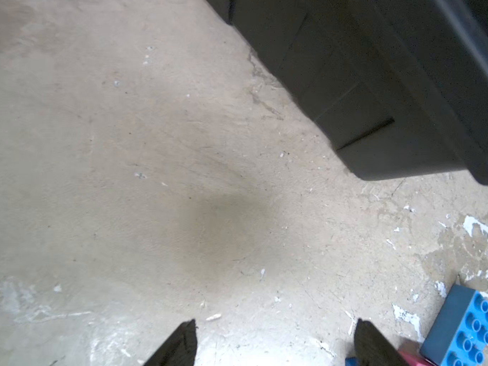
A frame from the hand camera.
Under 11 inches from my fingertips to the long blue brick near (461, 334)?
Yes

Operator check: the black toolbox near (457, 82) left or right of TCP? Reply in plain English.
Right, that's it.

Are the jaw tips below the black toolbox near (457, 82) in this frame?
Yes.

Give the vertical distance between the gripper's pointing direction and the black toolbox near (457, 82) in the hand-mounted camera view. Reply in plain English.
You need 3.3 inches up.

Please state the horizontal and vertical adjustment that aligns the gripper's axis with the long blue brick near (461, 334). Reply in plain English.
Move 5.5 inches right and 3.1 inches down.

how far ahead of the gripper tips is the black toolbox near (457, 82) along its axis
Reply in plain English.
0.9 inches along the approach axis.

